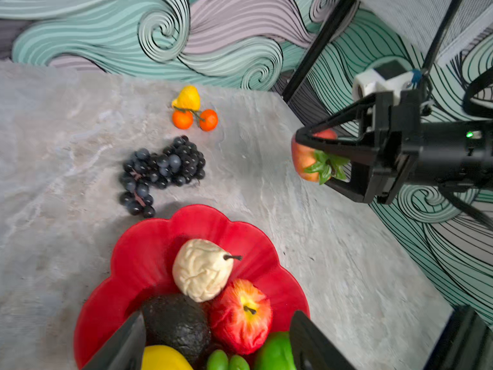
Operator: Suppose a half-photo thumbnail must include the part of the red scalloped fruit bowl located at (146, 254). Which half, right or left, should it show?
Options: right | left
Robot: left
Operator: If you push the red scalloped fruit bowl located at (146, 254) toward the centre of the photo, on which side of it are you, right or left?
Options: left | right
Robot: left
